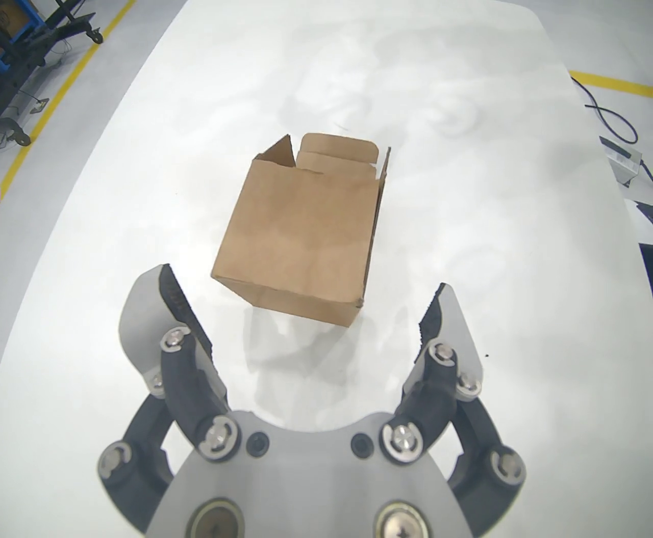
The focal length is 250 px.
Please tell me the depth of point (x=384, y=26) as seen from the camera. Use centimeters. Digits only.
32.3
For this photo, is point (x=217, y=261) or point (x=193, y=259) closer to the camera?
point (x=217, y=261)
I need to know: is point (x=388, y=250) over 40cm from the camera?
no
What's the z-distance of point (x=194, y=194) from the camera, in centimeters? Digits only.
24.4
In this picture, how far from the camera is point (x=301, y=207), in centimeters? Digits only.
13.4
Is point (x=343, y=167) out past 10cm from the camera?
yes
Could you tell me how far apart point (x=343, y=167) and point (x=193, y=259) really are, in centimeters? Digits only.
16.5
